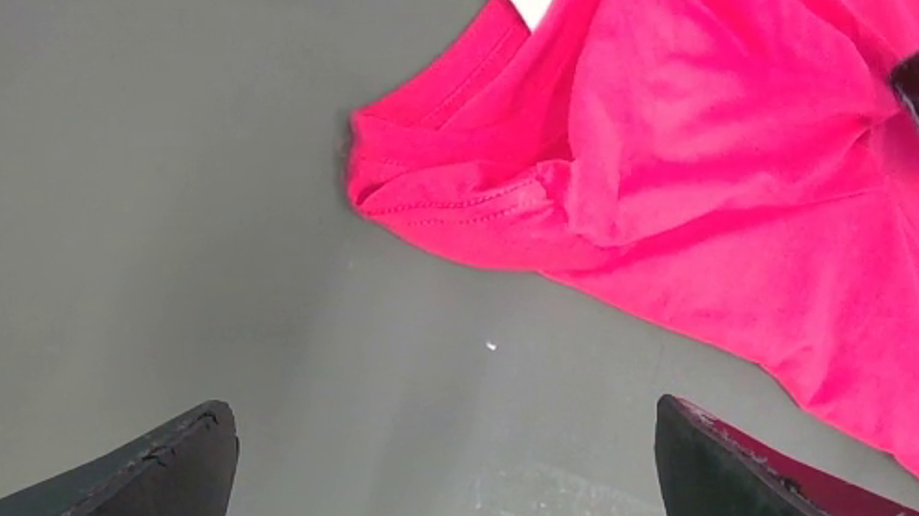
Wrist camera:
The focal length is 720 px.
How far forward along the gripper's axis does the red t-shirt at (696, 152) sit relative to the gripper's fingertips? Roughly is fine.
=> 193 mm.
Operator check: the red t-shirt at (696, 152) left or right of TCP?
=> Easy: right.
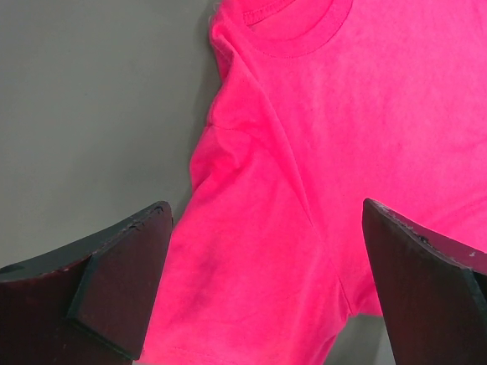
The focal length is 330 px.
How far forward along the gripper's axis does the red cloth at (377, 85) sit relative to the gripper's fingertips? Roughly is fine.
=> 193 mm.
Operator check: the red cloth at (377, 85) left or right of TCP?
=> Easy: right.
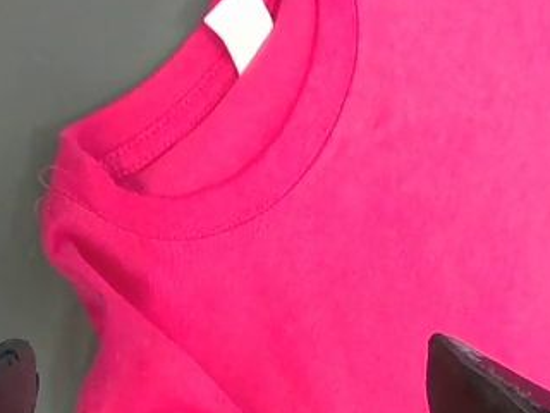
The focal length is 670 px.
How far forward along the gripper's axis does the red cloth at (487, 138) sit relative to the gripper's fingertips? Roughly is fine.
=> 168 mm.
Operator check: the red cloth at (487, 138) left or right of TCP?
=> Easy: right.
